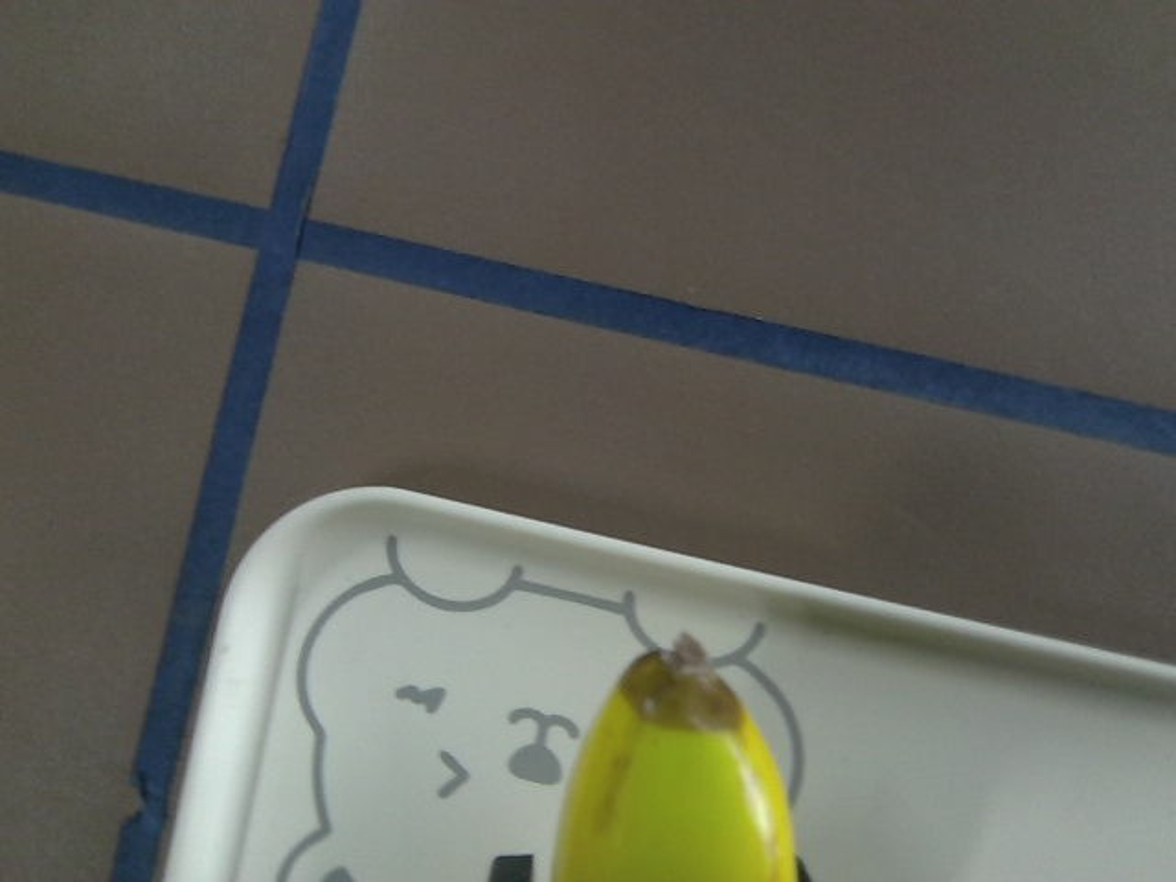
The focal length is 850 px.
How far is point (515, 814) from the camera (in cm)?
18.8
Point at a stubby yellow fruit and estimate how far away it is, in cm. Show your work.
Pixel: (675, 798)
Edges: (579, 758), (772, 758)
Span in the image = 772 − 579 = 193 px
Real span ≈ 3.0 cm
Depth = focal length × real span ÷ span in the image = 850 × 3.0 ÷ 193 = 13.2 cm
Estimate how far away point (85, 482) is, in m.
0.201
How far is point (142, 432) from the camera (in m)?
0.201
